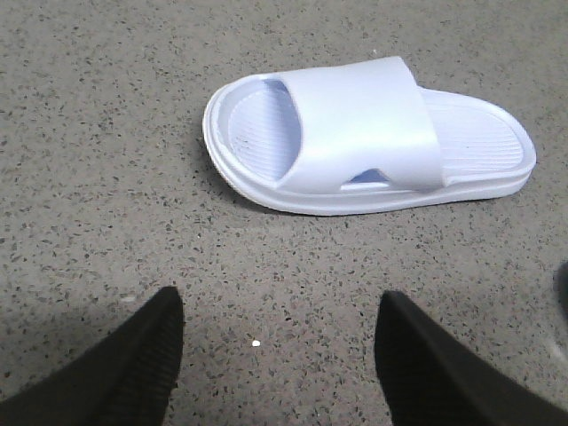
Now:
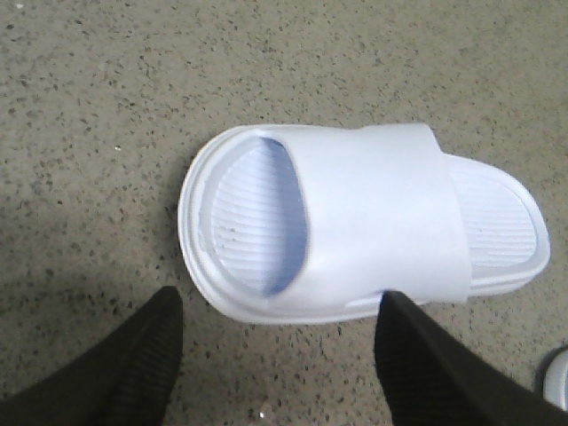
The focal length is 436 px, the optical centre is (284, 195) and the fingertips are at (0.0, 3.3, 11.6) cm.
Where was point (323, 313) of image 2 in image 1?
[325, 198]
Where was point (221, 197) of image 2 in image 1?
[235, 120]
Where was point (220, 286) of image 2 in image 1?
[238, 170]
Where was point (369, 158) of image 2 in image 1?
[349, 79]
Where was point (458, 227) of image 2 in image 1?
[427, 126]
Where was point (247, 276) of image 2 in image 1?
[260, 170]
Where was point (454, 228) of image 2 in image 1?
[423, 126]
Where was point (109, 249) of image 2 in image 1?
[157, 165]
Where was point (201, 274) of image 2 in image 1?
[223, 163]
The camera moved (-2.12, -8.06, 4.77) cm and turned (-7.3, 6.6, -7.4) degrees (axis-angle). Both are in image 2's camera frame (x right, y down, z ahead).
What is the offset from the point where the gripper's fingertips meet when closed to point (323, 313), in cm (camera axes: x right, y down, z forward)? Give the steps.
Same point in image 1: (325, 198)
Lens distortion: small
Without the rotation = (325, 198) rotated by (7.3, -6.6, 7.4) degrees = (278, 144)
Parallax in y = 144 − 313 = -169 px
Pixels from centre = 144 − 195 = -51 px
Depth = (focal length × move down − pixels from centre × move ahead) / parallax = (436 × (-8.06) − (-51) × 4.77) / (-169) = (-3514.16 − (-243.27)) / (-169) = -3270.89 / (-169) = 19.4 cm
Right of the camera = (x − centre x) × depth / focal length = (323 − 284) × 19.4 / 436 = 1.7 cm
Down from the camera = (y − centre y) × depth / focal length = (313 − 195) × 19.4 / 436 = 5.3 cm
From the fingertips = (right, down, depth) − fingertips = (1.7, 5.3, 19.4) − (0.0, 3.3, 11.6) = (1.7, 2.0, 7.8) cm
If I closed now, would that point be between the fingertips? no
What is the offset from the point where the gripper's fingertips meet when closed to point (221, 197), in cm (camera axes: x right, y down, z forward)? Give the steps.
Same point in image 1: (235, 120)
Lens distortion: small
Without the rotation = (235, 120) rotated by (7.3, -6.6, 7.4) degrees = (195, 50)
Parallax in y = 50 − 197 = -147 px
Pixels from centre = 50 − 195 = -145 px
Depth = (focal length × move down − pixels from centre × move ahead) / parallax = (436 × (-8.06) − (-145) × 4.77) / (-147) = (-3514.16 − (-691.65)) / (-147) = -2822.51 / (-147) = 19.2 cm
Right of the camera = (x − centre x) × depth / focal length = (221 − 284) × 19.2 / 436 = -2.8 cm
Down from the camera = (y − centre y) × depth / focal length = (197 − 195) × 19.2 / 436 = 0.1 cm
From the fingertips = (right, down, depth) − fingertips = (-2.8, 0.1, 19.2) − (0.0, 3.3, 11.6) = (-2.8, -3.2, 7.6) cm
If I closed now, would that point be between the fingertips? no
